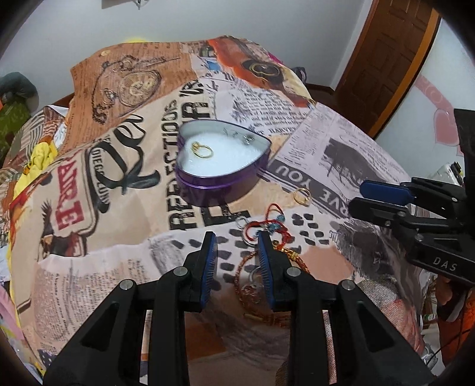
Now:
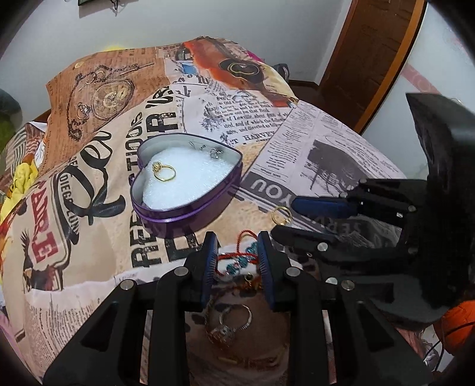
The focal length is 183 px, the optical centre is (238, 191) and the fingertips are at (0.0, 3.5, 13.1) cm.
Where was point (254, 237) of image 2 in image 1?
[278, 212]
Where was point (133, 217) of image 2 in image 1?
[170, 188]
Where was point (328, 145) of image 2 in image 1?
[342, 144]
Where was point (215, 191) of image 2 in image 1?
[247, 170]
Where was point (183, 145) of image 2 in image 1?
[217, 131]
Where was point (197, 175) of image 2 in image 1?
[231, 156]
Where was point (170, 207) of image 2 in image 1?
[212, 176]
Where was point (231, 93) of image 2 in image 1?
[257, 90]
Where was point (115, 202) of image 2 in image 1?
[150, 176]
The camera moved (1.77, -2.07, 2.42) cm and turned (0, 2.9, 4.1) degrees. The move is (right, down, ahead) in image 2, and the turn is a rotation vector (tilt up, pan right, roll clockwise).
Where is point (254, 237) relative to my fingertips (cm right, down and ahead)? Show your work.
Same point in image 1: (278, 212)
Lens distortion: small
With the camera's turn undone = (278, 212) rotated by (0, -2.9, -4.1) degrees = (270, 209)
Disparity in y = 209 - 237 = -28 px
Pixels from centre = 209 - 191 = 18 px
Depth = (focal length × move down - pixels from centre × move ahead) / disparity = (183 × (-2.07) - 18 × 2.42) / (-28) = (-378.81 - 43.56) / (-28) = -422.37 / (-28) = 15.1 cm
Right of the camera = (x - centre x) × depth / focal length = (254 - 238) × 15.1 / 183 = 1.3 cm
Down from the camera = (y - centre y) × depth / focal length = (237 - 191) × 15.1 / 183 = 3.8 cm
Offset = (right, down, depth) - fingertips = (1.3, 3.8, 15.1) - (0.0, 3.5, 13.1) = (1.3, 0.3, 2.0) cm
Would the fingertips close on that exact spot? no
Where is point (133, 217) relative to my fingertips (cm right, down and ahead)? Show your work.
Same point in image 1: (170, 188)
Lens distortion: too large to triangulate
Depth by eye ≈ 14.1 cm
Right of the camera ≈ -9.2 cm
Down from the camera ≈ 2.3 cm
Offset = (right, down, depth) - fingertips = (-9.2, 2.3, 14.1) - (0.0, 3.5, 13.1) = (-9.2, -1.2, 1.0) cm
Would the fingertips close on that exact spot? no
